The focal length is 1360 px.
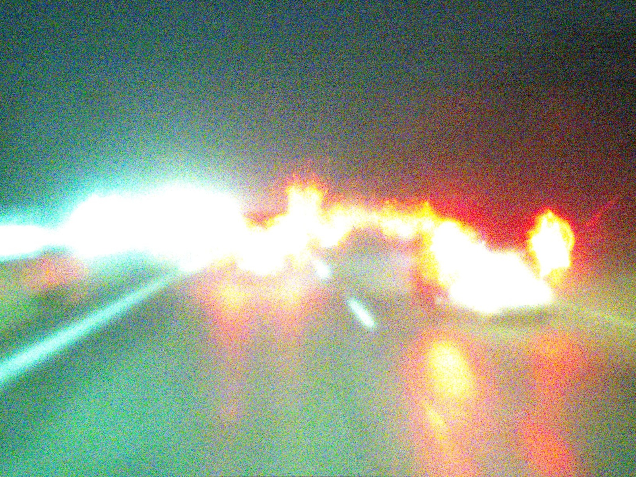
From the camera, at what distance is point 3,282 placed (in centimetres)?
1796

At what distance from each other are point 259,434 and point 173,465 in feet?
4.21

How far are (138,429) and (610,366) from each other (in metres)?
6.01

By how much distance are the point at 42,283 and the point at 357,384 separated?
984 cm

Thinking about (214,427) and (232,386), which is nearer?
(214,427)

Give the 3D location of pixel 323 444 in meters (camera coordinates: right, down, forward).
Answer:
(0.04, 1.36, 9.07)

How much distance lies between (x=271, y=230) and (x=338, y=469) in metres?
20.8

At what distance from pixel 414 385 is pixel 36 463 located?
15.8 feet

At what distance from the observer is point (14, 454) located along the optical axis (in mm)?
8694

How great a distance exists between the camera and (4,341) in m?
16.1

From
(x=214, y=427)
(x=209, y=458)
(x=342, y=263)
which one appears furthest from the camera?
(x=342, y=263)

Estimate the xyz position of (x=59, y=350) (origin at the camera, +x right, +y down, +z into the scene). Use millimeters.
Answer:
(-2899, 1250, 15203)

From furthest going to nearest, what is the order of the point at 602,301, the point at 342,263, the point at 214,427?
the point at 342,263
the point at 602,301
the point at 214,427

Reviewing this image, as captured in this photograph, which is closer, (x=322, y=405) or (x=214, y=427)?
(x=214, y=427)

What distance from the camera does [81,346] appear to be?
16.4 m

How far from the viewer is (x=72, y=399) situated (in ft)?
36.2

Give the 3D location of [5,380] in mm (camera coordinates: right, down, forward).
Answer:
(-2912, 1312, 12659)

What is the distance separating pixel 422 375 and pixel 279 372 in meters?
1.42

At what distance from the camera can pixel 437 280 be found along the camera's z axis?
59.8 feet

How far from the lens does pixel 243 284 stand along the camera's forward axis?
2912 cm

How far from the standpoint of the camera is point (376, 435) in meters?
9.60

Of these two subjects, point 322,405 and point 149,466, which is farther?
point 322,405

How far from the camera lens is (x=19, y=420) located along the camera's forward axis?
386 inches
